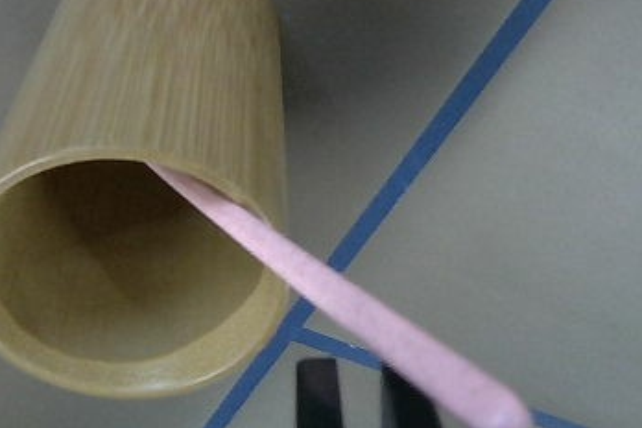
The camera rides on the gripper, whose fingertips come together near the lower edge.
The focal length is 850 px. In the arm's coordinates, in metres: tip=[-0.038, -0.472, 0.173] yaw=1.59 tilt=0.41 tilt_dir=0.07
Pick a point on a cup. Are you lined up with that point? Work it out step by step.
Cup: at (96, 281)
Where the gripper would land: (313, 32)
Error right in the picture ≈ -0.070 m
Error up in the picture ≈ -0.039 m
Picture right, in the arm's axes = (cos(yaw), sin(yaw)) = (cos(1.59), sin(1.59)) = (-0.019, 1.000)
Picture up, in the arm's axes = (-sin(yaw), cos(yaw)) = (-1.000, -0.019)
Move = error right × picture right + error up × picture up = -0.070 × (-0.019, 1.000) + (-0.039) × (-1.000, -0.019) = (0.040, -0.069) m
Target = tip + move = (-0.038, -0.472) + (0.040, -0.069) = (0.002, -0.541) m
Length of the move = √(0.040² + (-0.069)²) = 0.080 m
Lined up (within 0.02 m)? 0.080 ≥ 0.02, so no
